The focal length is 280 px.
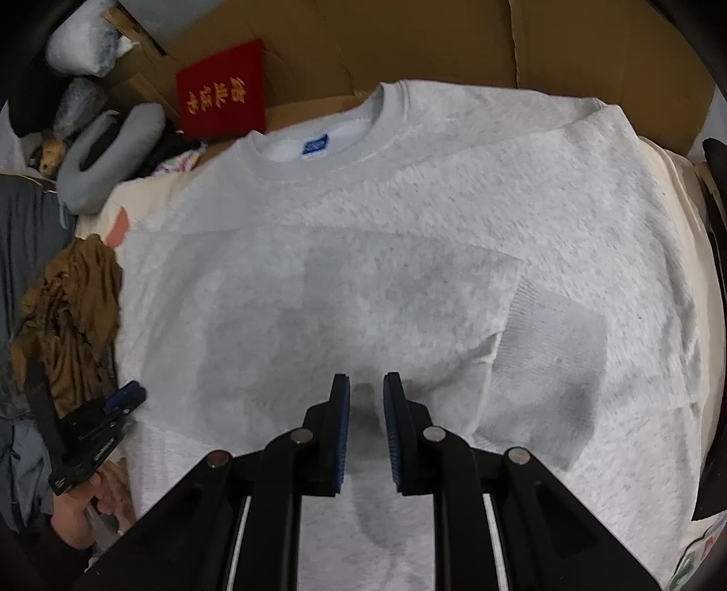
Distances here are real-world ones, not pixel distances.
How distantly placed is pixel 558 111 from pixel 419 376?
27.1 centimetres

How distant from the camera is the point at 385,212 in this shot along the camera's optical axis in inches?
7.79

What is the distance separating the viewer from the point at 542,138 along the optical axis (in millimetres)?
163

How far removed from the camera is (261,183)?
10.03 inches

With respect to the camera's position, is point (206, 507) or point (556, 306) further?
point (556, 306)

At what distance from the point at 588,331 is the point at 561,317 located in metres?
0.023

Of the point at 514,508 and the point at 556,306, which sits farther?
the point at 556,306

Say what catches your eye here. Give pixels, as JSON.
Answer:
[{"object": "cardboard wall", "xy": [454, 41]}, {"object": "grey sweatshirt", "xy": [409, 254]}]

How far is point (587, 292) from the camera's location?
0.130 m

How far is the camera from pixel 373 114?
0.238 m

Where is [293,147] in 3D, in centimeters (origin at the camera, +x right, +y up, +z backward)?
(-7.5, 17.9, -27.1)

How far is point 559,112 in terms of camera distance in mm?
159

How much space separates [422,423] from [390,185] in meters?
0.171

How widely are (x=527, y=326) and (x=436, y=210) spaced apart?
0.334ft

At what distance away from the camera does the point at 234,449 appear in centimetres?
15.7

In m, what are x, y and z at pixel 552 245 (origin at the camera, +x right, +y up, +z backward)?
(0.133, 0.042, -0.154)

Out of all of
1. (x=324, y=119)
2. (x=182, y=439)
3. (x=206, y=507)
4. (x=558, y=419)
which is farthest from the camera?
(x=324, y=119)

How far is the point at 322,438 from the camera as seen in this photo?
0.290 ft
